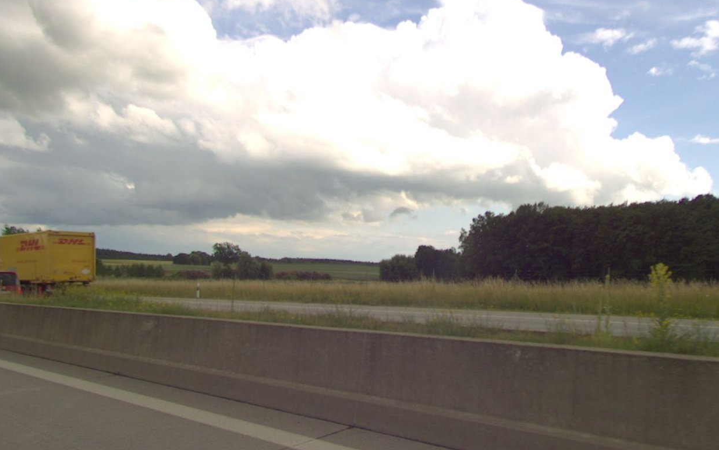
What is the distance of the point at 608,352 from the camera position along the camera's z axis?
4.11 metres

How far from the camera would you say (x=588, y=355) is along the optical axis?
4.20m

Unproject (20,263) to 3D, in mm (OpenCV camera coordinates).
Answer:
(-19399, 2176, 33580)

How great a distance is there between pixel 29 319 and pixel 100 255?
21265 millimetres

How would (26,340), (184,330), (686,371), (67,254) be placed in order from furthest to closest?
(67,254), (26,340), (184,330), (686,371)

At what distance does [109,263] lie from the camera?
103ft

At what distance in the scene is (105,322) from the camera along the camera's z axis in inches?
364

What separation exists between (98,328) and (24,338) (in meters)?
2.98

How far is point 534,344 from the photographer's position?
4.50 m

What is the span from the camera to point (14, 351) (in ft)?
37.1

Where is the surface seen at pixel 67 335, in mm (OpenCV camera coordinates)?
(-5039, 1861, 10026)

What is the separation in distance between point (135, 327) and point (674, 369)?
720cm

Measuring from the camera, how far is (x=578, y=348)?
4.29 m

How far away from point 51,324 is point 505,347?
889 centimetres

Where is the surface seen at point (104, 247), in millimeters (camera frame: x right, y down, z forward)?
(-13592, 1226, 31349)

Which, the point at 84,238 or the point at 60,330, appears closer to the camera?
the point at 60,330

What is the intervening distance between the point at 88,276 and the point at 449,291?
1911 cm

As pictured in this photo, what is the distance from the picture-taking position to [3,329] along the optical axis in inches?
472

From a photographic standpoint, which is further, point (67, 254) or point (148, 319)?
point (67, 254)

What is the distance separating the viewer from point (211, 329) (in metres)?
7.28

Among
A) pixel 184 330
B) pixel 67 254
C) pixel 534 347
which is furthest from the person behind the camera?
pixel 67 254

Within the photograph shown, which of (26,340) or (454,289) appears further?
(454,289)

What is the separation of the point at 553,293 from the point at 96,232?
2365cm
